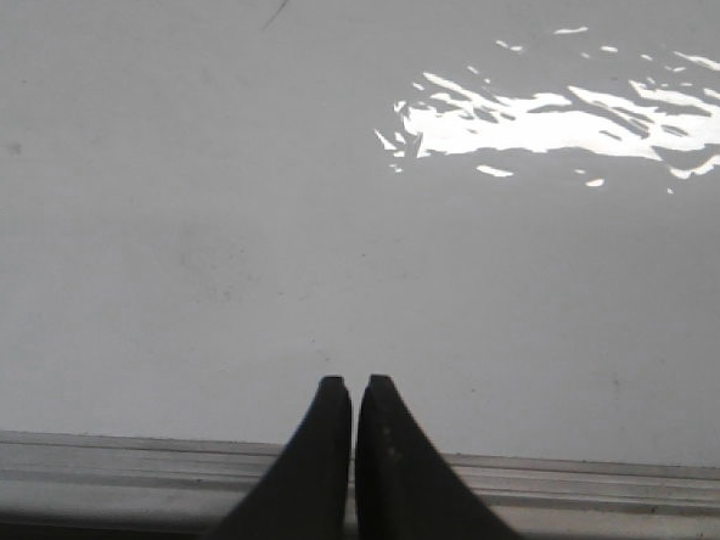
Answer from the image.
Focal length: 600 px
the ledge near (112, 463) distance from viewpoint	15.2 centimetres
range to pixel (174, 406)	15.4 centimetres
pixel (18, 349) depth value	15.8 centimetres
pixel (15, 218) distance from viewpoint	16.4 centimetres
camera-to-pixel (347, 240) distance	16.1 centimetres
pixel (44, 456) camera range	15.3 centimetres
pixel (549, 530) z-depth	14.7 centimetres
